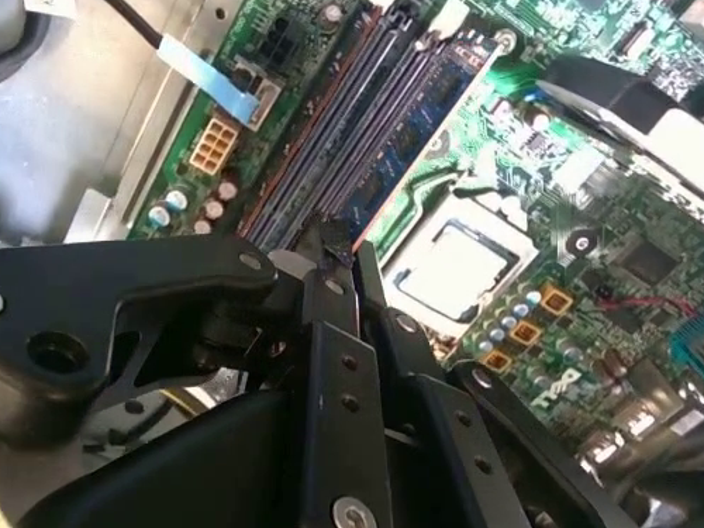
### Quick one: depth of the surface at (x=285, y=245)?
Depth: 0.212 meters.

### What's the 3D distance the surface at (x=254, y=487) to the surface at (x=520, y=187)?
I'd say 0.175 meters.

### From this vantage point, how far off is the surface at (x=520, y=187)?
Roughly 0.216 meters from the viewpoint.

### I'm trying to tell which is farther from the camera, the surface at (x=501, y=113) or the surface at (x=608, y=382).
The surface at (x=608, y=382) is farther.

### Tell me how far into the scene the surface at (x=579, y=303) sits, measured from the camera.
That's 0.242 meters.

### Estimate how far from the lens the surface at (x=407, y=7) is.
Looks like 0.169 meters.

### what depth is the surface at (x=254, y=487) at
I'd say 0.069 meters.

